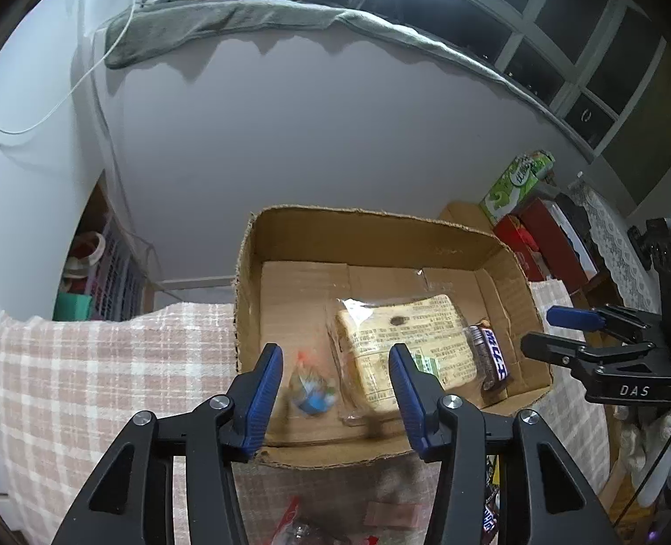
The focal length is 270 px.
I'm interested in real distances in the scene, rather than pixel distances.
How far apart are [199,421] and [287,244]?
17.3cm

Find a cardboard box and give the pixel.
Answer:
(363,238)

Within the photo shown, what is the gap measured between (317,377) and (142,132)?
1.824ft

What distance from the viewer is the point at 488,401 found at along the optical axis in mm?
213

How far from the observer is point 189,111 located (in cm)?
39.4

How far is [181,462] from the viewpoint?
0.445 ft

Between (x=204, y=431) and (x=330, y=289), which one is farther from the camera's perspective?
(x=330, y=289)

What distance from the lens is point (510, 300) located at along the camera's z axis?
24.5cm

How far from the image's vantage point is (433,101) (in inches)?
19.19

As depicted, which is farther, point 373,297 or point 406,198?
point 406,198

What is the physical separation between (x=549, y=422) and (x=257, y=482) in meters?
0.332

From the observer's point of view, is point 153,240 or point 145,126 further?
point 153,240

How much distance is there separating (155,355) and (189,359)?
0.030 m

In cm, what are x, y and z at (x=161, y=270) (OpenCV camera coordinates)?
(-58.3, -1.0, 77.7)

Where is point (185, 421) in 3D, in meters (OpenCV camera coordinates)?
(-0.048, 0.047, 0.068)

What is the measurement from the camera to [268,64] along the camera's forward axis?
0.365 metres

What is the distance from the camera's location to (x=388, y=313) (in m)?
0.198

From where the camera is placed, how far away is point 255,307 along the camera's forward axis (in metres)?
0.200

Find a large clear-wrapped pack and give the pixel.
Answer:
[407, 335]
